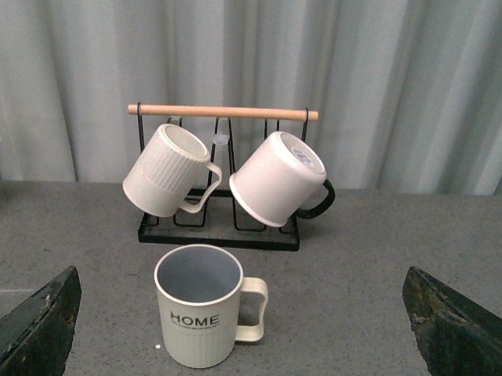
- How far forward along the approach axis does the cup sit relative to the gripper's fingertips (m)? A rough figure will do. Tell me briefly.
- 0.16 m ahead.
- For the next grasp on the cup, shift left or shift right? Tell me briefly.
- Left, no doubt.
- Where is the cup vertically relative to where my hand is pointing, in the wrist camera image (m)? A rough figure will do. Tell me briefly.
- Estimate: 0.19 m down.
